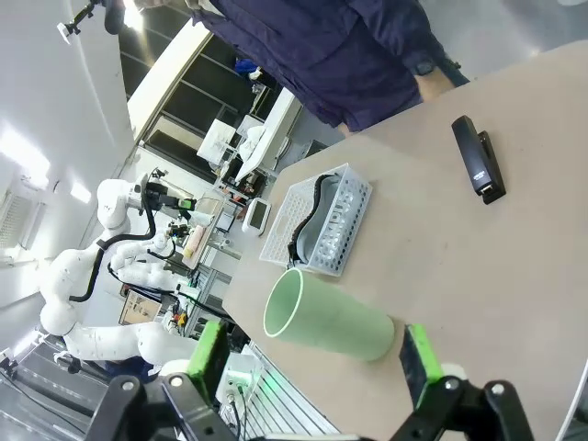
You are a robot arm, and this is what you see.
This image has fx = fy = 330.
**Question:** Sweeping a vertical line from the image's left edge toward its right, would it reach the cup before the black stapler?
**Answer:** yes

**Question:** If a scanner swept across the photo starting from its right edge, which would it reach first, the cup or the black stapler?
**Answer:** the black stapler

